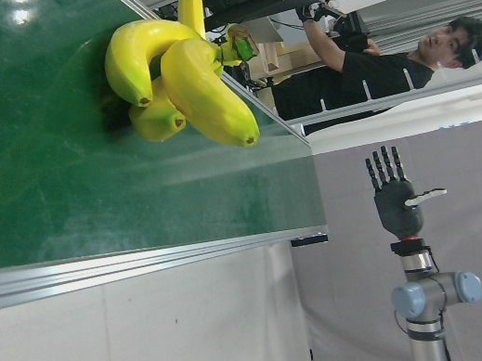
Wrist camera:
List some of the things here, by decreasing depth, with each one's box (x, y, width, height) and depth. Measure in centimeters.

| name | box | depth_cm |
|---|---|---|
| yellow banana bunch | [129, 77, 57, 64] | 39.0 |
| yellow banana bunch | [162, 38, 97, 109] | 38.0 |
| yellow banana bunch | [105, 19, 95, 88] | 36.9 |

